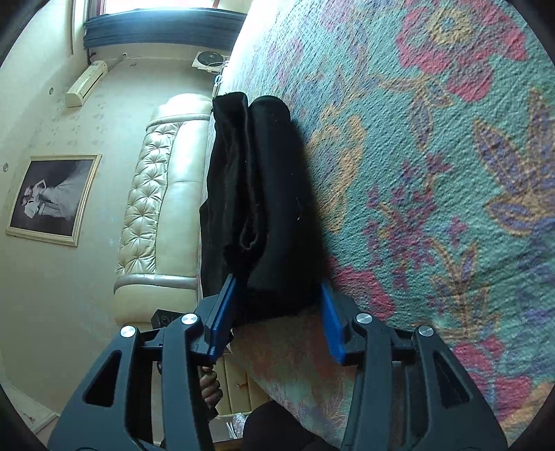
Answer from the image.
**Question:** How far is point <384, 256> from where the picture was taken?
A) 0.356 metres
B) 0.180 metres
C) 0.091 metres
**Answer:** C)

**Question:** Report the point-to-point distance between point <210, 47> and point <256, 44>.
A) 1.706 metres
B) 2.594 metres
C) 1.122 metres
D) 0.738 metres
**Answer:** B)

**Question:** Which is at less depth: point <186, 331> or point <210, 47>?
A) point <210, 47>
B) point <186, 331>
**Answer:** B)

